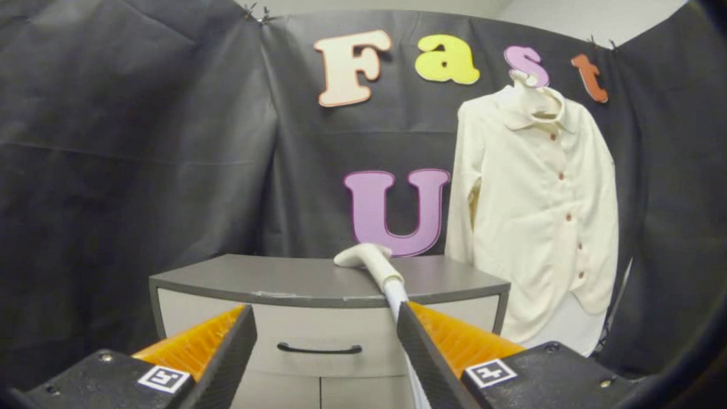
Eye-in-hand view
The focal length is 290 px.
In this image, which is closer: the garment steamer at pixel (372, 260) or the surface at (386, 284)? surface at (386, 284)
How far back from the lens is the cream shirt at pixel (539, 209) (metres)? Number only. 0.517
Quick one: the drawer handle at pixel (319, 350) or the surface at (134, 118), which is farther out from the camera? surface at (134, 118)
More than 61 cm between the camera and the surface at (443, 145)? yes
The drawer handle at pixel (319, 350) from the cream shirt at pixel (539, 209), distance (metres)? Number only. 0.494
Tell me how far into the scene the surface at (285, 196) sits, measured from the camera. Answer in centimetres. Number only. 84.0
